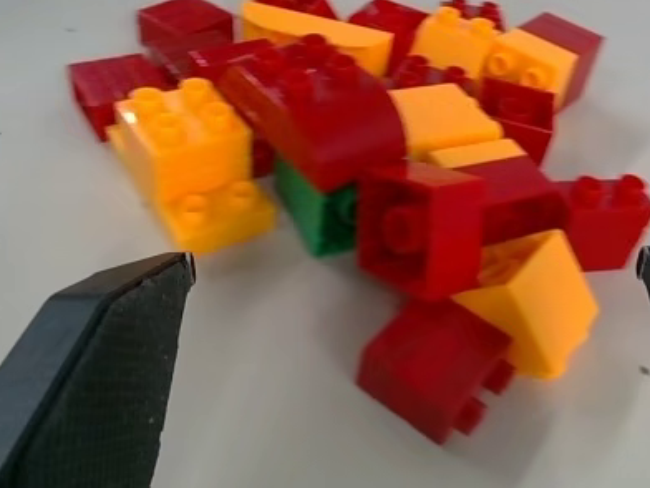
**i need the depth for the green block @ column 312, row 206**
about 19.3 cm

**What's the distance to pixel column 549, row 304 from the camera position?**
about 16.6 cm

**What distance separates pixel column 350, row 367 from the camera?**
about 17.9 cm

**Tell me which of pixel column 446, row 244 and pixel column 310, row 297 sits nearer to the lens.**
pixel column 446, row 244

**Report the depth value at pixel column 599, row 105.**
about 27.9 cm

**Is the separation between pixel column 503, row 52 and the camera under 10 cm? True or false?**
false

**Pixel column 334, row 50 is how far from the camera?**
about 20.2 cm

